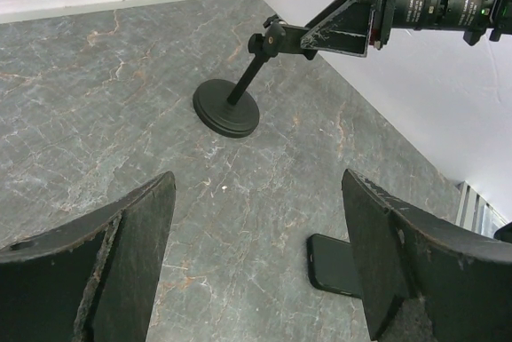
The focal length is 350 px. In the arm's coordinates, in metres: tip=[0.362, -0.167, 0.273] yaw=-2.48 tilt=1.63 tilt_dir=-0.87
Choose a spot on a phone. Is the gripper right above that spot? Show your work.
Phone: at (333, 274)
Going straight down, the gripper lands at: (135, 331)
Offset right in the picture: about 0.235 m
Offset up in the picture: about 0.096 m
Picture right, in the arm's axes = (cos(yaw), sin(yaw)) = (cos(-2.48), sin(-2.48)) = (-0.789, -0.614)
Picture up, in the arm's axes = (-sin(yaw), cos(yaw)) = (0.614, -0.789)
Move = offset right * picture right + offset up * picture up = 0.235 * (-0.789, -0.614) + 0.096 * (0.614, -0.789) = (-0.126, -0.220) m
New position = tip + move = (0.362, -0.167) + (-0.126, -0.220) = (0.236, -0.387) m
Length of the move = sqrt((-0.126)^2 + (-0.220)^2) = 0.254 m
Lined up (within 0.02 m)? 0.254 >= 0.02, so no
